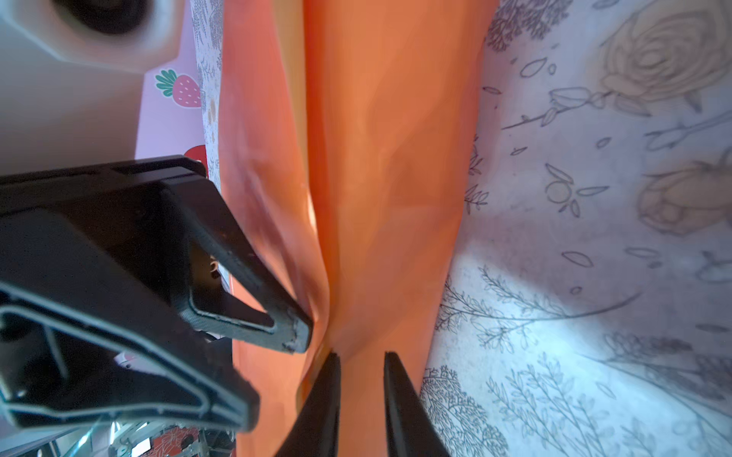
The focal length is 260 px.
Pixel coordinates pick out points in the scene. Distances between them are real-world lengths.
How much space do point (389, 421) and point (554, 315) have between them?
76 mm

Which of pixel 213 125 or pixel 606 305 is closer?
pixel 606 305

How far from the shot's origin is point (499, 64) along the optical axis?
4.14 inches

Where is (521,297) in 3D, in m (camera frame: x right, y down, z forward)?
(0.069, 0.029, 0.110)

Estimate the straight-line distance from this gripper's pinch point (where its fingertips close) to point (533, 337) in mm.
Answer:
74

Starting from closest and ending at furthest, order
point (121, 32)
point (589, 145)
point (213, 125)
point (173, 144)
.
1. point (121, 32)
2. point (589, 145)
3. point (213, 125)
4. point (173, 144)

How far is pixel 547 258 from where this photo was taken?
0.101m

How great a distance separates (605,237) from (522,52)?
70 millimetres

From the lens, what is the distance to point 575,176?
0.300 ft

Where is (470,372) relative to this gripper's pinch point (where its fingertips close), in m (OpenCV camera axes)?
(0.056, 0.022, 0.039)

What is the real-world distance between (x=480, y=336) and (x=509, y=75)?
110mm

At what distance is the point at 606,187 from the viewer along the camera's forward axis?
86mm

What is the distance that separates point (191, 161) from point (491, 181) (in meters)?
0.139

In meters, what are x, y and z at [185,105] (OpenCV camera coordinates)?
(-0.413, -0.260, 0.602)

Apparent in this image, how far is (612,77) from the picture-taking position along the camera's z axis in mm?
81

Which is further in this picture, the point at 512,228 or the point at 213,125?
the point at 213,125

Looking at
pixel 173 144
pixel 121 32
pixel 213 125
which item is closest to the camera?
pixel 121 32

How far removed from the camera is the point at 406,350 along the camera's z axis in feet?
0.415

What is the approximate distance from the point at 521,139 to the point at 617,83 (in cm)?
2.9

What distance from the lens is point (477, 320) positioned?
0.128 m

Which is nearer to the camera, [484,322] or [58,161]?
[58,161]

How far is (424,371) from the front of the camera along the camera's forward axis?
0.153 meters

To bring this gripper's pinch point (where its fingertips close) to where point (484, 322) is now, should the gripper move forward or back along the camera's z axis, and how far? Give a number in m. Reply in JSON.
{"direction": "forward", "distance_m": 0.030}

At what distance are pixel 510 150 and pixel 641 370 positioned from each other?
0.083 metres

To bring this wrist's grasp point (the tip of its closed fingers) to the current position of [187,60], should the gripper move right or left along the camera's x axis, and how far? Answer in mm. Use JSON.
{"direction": "left", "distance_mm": 396}

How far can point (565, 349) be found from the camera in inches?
3.95

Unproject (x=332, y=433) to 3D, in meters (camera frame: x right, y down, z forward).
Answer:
(-0.008, 0.055, 0.073)
